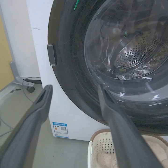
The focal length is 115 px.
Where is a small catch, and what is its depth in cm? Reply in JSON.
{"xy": [51, 55], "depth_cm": 32.3}
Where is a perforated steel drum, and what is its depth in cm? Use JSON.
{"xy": [134, 53], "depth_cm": 36.6}
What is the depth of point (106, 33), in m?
0.338
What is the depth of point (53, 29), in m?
0.295
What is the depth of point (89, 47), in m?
0.356
